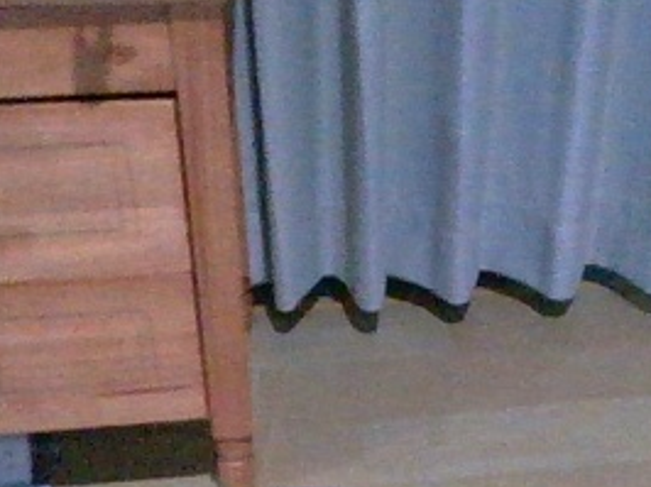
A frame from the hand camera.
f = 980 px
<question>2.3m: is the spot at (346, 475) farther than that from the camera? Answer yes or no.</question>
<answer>No</answer>
